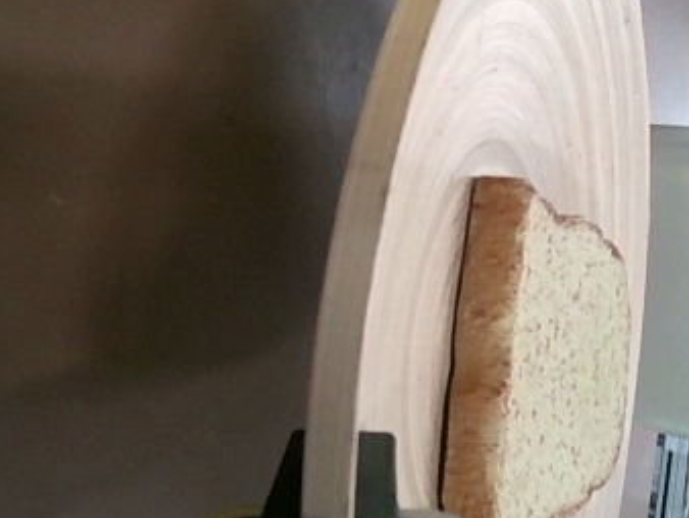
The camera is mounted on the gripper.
Prompt: How much is the distance from point (367, 366) to the bread near (549, 345)?
Response: about 5.6 inches

Prompt: How much is the distance from point (345, 323) to point (661, 323)?
Response: about 20.7 inches

Prompt: How much is the distance from point (581, 278) to point (217, 357)?
Response: about 5.0 inches

Prompt: How much is the distance from point (433, 392) to point (25, 270)?
Response: about 4.3 inches

Prompt: the depth at the bread near (549, 345)?
Response: about 9.8 inches

Prompt: Which sits closer to the camera, point (217, 357) or point (367, 366), in this frame?
Response: point (367, 366)

Prompt: Which is more close to camera, point (581, 278) or point (433, 392)?
Response: point (433, 392)

